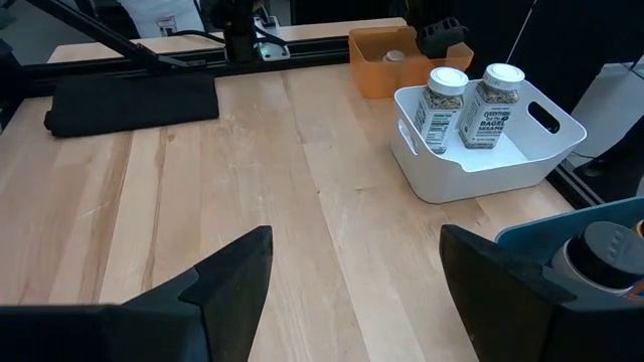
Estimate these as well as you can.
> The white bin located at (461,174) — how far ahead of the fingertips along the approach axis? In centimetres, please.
The white bin located at (461,174): 24.1 cm.
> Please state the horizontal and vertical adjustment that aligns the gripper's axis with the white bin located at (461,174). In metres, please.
Move the gripper 0.138 m to the right and 0.061 m down.
